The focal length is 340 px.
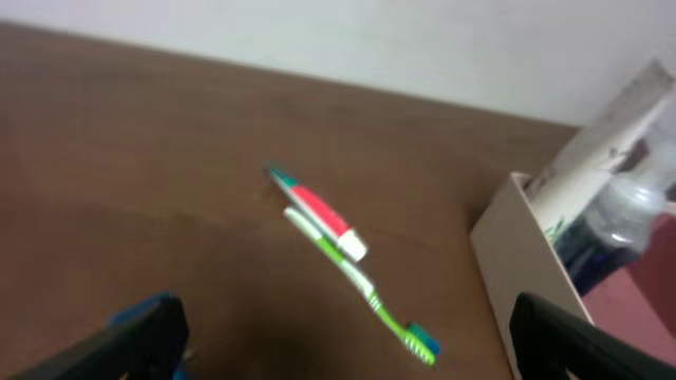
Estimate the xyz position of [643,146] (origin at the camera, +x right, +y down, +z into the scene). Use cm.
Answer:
(21.5, -3.2, 24.1)

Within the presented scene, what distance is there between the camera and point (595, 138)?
255mm

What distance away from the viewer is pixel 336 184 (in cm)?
40.2

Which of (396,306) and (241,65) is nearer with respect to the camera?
(396,306)

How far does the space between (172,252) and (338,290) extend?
0.472ft

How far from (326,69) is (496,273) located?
0.43 m

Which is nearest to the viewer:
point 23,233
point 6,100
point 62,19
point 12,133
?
point 23,233

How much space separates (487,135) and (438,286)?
1.185 ft

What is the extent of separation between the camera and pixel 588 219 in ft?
0.90

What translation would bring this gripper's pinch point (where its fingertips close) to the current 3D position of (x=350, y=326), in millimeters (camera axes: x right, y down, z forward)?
(8, 73, 174)

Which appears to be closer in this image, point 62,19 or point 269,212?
point 269,212

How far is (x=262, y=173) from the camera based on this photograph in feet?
1.27

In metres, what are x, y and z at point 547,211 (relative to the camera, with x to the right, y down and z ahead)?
(0.172, 0.017, 0.283)

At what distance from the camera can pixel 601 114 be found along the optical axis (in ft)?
0.84

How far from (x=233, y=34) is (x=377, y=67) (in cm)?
24.0

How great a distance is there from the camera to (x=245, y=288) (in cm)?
27.6

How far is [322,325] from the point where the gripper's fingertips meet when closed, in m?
0.18

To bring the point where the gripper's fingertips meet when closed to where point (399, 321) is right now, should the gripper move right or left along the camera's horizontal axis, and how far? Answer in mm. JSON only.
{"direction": "right", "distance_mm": 50}

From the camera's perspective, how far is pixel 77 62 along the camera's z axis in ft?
1.61

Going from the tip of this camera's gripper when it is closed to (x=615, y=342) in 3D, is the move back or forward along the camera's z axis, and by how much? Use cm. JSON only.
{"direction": "back", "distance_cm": 3.0}

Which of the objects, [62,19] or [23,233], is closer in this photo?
[23,233]

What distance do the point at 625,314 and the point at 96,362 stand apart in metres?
0.44

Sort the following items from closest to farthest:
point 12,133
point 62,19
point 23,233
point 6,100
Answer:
point 23,233 < point 12,133 < point 6,100 < point 62,19

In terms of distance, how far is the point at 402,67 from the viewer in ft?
1.92

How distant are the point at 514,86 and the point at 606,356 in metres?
0.65

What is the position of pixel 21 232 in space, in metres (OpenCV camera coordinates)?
(-0.257, 0.034, 0.273)

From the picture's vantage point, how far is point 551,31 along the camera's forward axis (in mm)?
552
